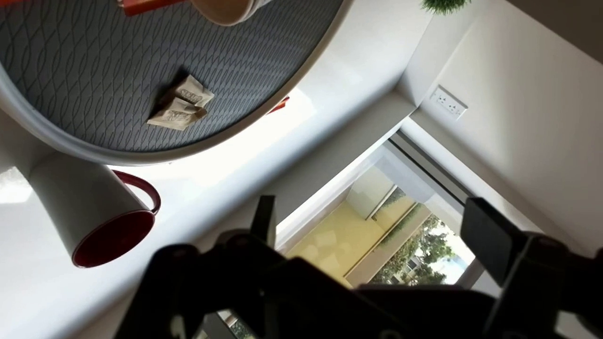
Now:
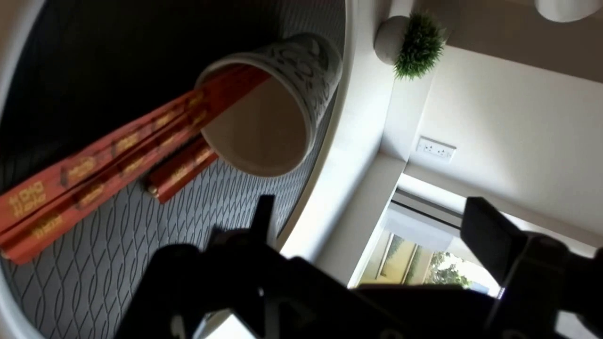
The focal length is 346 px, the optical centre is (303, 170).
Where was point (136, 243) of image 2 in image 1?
[100, 42]
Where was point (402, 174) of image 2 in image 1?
[407, 117]
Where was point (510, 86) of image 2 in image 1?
[540, 58]
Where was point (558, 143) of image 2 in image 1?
[563, 132]
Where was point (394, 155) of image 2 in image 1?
[407, 96]
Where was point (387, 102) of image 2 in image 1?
[415, 38]
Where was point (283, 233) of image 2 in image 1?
[256, 112]
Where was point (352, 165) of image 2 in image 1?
[355, 87]
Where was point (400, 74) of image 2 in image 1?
[428, 5]
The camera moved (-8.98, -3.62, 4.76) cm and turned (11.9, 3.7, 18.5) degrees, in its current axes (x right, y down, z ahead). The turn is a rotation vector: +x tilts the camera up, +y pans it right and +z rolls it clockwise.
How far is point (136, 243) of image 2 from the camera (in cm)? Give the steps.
Match in image 1: (100, 42)
Lens distortion: small
With the camera's turn undone = (100, 42) rotated by (-11.9, -3.7, -18.5) degrees = (57, 188)
Shift in x = 57 − 136 = -79 px
Pixels from centre = 57 − 303 = -246 px
Depth = (focal length × move right − pixels from centre × move ahead) ÷ shift = (346 × (-8.98) − (-246) × 4.76) ÷ (-79) = (-3107.08 − (-1170.96)) ÷ (-79) = -1936.12 ÷ (-79) = 24.5 cm
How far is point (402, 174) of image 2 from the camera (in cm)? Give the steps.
Match in image 1: (407, 117)
Lens distortion: small
With the camera's turn undone = (407, 117) rotated by (-11.9, -3.7, -18.5) degrees = (372, 163)
Shift in x = 372 − 402 = -30 px
Pixels from centre = 372 − 303 = 69 px
Depth = (focal length × move right − pixels from centre × move ahead) ÷ shift = (346 × (-8.98) − 69 × 4.76) ÷ (-30) = (-3107.08 − 328.44) ÷ (-30) = -3435.52 ÷ (-30) = 114.5 cm
